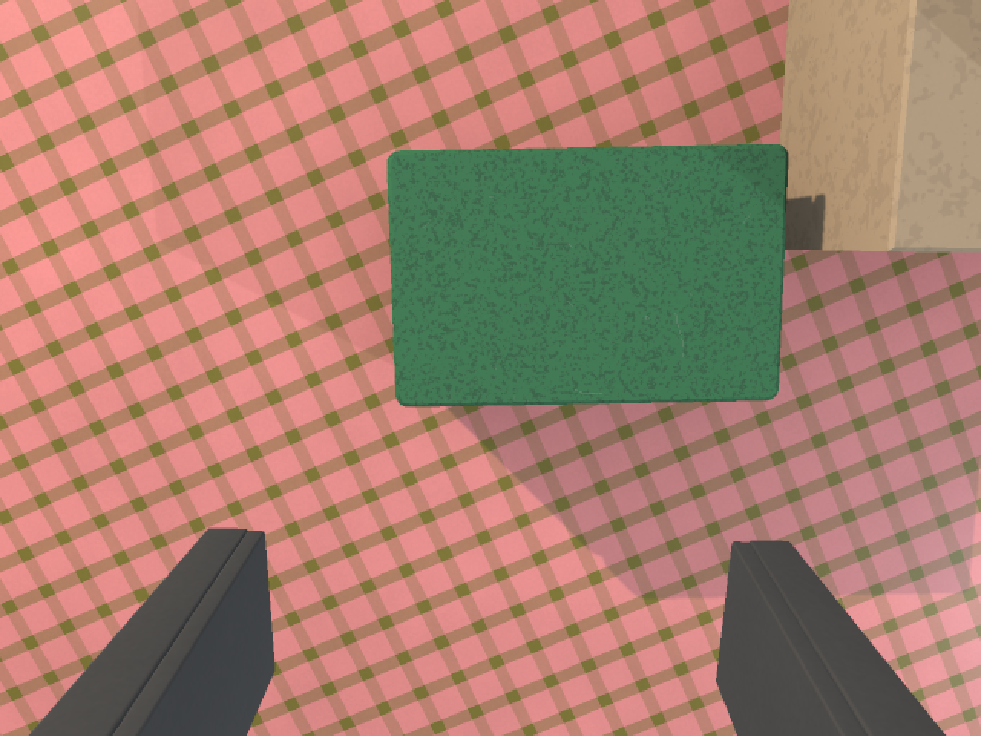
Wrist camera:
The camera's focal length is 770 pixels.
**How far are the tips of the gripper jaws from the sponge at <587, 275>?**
9.2 cm

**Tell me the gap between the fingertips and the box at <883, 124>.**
12.2 cm

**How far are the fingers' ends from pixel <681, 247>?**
10.2 cm

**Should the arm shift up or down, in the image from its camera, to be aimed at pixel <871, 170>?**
Up

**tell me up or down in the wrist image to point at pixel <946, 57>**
Up

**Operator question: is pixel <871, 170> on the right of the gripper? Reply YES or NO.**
YES

